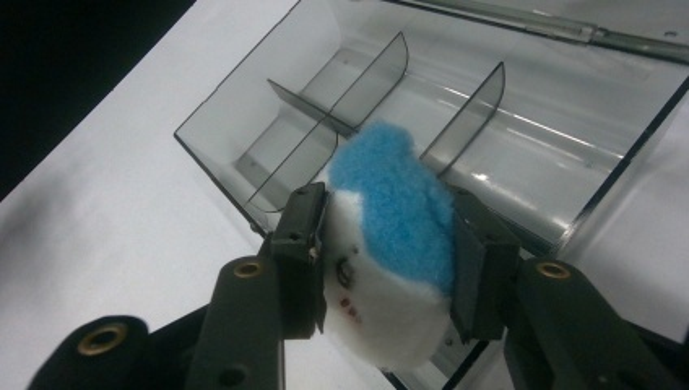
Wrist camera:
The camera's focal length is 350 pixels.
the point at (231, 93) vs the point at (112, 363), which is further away point at (231, 93)
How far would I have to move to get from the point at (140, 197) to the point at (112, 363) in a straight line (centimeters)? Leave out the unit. 24.3
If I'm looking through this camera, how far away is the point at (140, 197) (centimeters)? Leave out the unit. 25.8
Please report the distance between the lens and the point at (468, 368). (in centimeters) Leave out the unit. 7.7
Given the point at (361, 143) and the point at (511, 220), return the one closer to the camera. point at (361, 143)
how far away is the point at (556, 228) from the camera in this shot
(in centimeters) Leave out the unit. 13.6
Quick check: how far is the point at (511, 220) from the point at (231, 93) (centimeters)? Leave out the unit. 16.0
